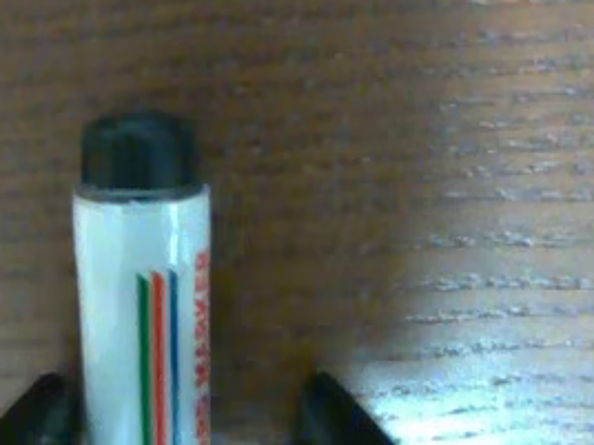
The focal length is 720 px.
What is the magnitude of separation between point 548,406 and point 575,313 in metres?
0.013

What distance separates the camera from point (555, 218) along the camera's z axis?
9.9cm

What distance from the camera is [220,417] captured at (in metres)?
0.103

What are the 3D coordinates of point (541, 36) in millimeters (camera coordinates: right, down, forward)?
(30, -23, 93)

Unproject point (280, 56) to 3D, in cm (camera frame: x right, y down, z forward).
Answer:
(-0.2, -2.1, 9.1)

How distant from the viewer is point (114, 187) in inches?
3.10

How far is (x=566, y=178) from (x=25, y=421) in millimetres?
72

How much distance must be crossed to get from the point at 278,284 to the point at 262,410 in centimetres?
1.9

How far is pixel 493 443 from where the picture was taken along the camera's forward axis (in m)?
0.107

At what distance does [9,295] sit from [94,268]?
0.024 metres

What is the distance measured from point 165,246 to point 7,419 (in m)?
0.025

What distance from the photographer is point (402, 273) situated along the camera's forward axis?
100mm

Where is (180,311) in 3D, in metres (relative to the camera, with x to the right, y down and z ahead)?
(-0.013, 0.010, 0.081)

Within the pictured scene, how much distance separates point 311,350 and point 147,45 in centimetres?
4.7

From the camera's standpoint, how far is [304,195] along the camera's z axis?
9.6 centimetres

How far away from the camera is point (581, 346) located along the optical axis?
104 millimetres

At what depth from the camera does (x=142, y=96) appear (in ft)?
0.296

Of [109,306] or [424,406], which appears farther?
[424,406]

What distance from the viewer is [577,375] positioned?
105 millimetres

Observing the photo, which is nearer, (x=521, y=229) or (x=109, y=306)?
(x=109, y=306)
